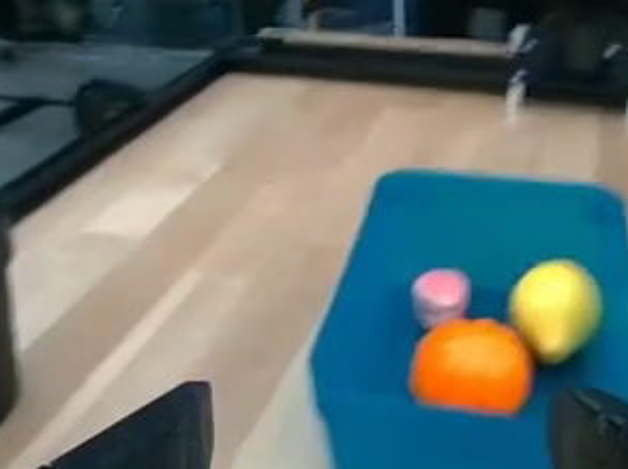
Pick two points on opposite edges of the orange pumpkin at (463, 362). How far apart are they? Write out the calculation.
True size: about 5.0 cm
Opposite edges: (415, 356), (532, 372)
Size in the image = sqrt((532 - 415)^2 + (372 - 356)^2) = 118 px
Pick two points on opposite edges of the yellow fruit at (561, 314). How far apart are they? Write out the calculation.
True size: about 4.4 cm
Opposite edges: (529, 270), (584, 344)
Size in the image = sqrt((584 - 529)^2 + (344 - 270)^2) = 92 px
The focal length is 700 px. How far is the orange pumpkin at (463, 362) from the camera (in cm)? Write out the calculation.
Depth = focal length * true size / size in the image = 700 * 5.0 / 118 = 29.7 cm
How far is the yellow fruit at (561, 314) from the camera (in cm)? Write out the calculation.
Depth = focal length * true size / size in the image = 700 * 4.4 / 92 = 33.5 cm
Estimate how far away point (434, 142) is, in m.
0.584
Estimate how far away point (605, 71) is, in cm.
64.2
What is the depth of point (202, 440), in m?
0.100
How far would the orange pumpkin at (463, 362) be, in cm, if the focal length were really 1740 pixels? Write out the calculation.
Depth = focal length * true size / size in the image = 1740 * 5.0 / 118 = 73.7 cm
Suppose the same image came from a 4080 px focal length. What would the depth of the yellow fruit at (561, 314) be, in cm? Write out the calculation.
Depth = focal length * true size / size in the image = 4080 * 4.4 / 92 = 195.1 cm
